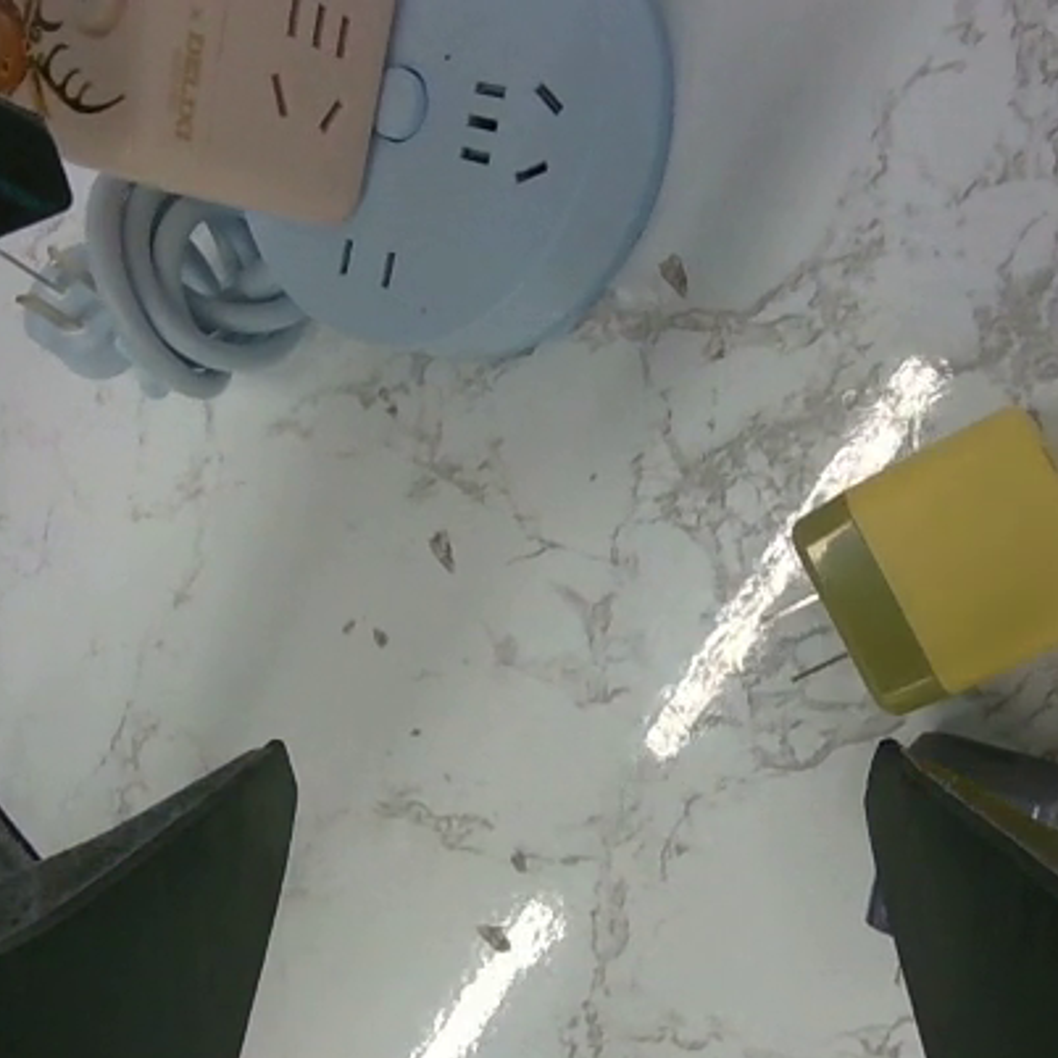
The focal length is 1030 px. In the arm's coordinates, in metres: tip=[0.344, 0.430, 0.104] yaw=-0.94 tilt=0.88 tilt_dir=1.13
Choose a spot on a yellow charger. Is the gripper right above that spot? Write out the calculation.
Yellow charger: at (964, 559)
Going straight down, the gripper lands at: (780, 688)
Gap right in the picture ≈ 0.042 m
Gap up in the picture ≈ 0.031 m
Picture right, in the arm's axes = (cos(yaw), sin(yaw)) = (cos(-0.94), sin(-0.94)) = (0.590, -0.808)
Picture up, in the arm's axes = (-sin(yaw), cos(yaw)) = (0.808, 0.590)
Move = gap right * picture right + gap up * picture up = 0.042 * (0.590, -0.808) + 0.031 * (0.808, 0.590) = (0.050, -0.016) m
New position = tip + move = (0.344, 0.430) + (0.050, -0.016) = (0.394, 0.414) m
Length of the move = sqrt(0.050^2 + (-0.016)^2) = 0.052 m
Lined up (within 0.02 m)? 0.052 >= 0.02, so no
